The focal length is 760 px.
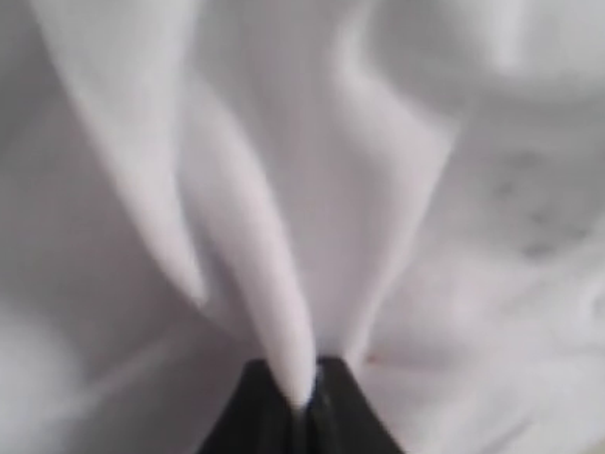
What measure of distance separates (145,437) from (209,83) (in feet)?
0.201

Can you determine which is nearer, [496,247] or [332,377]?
[332,377]

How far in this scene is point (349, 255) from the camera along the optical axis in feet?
0.441

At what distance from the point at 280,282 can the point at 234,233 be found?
0.011 meters

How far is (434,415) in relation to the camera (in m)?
0.150

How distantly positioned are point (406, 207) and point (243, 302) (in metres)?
0.033

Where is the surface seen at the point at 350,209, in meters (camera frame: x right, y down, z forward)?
(0.008, -0.003, 0.132)

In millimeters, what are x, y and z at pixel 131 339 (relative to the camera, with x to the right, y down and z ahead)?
(-29, 19, 128)

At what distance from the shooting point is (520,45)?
132 millimetres

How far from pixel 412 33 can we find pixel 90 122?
54 millimetres

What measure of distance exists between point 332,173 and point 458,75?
27 mm

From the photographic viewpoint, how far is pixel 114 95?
4.49 inches

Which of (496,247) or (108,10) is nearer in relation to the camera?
(108,10)

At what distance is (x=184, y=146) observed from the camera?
12.3 cm

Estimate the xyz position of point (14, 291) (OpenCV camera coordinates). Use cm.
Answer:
(-4.5, 1.0, 12.0)

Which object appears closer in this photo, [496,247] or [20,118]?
[20,118]

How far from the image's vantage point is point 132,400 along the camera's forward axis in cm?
13.0

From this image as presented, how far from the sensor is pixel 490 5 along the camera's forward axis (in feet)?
0.421

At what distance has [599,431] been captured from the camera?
0.545 feet

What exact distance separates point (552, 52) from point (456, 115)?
0.76 inches

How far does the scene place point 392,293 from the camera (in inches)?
5.51
